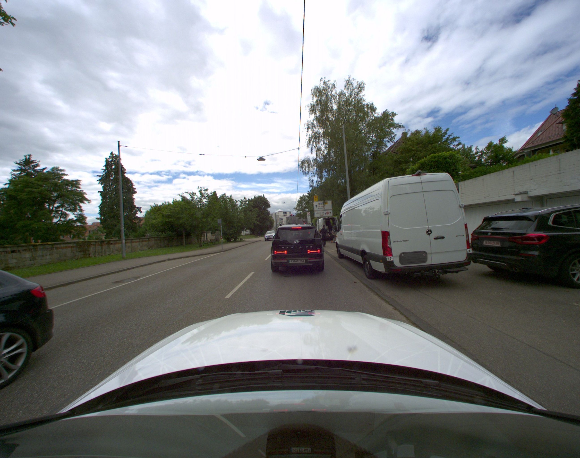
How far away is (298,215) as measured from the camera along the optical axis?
214 ft

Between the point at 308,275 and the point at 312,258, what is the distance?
0.55m

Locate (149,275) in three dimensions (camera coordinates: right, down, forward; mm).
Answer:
(-6251, 2025, 9379)

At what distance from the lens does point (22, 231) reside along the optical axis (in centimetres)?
3333

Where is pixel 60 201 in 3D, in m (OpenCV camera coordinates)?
(-39.83, -4.50, 37.10)

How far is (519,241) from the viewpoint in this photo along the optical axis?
4.62 m

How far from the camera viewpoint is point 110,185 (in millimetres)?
44805

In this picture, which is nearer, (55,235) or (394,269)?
(394,269)

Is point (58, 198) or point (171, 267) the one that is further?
point (58, 198)

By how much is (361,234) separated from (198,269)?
7099mm

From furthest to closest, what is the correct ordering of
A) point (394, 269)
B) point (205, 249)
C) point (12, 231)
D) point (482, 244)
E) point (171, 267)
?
1. point (12, 231)
2. point (205, 249)
3. point (171, 267)
4. point (482, 244)
5. point (394, 269)

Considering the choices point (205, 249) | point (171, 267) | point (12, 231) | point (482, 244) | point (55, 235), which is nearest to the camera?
point (482, 244)

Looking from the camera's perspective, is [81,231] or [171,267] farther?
[81,231]

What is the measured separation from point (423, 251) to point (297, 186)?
66.5 feet

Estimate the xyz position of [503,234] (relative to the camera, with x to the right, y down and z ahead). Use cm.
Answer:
(470, 15, 487)

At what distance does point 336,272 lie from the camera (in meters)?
7.45

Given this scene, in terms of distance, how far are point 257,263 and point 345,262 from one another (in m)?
3.85

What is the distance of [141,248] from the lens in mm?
22023

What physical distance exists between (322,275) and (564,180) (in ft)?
29.3

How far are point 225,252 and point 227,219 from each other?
639 inches

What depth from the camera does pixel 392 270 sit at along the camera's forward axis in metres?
4.84

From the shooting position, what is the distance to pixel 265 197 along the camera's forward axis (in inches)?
2459

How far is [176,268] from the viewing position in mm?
10703
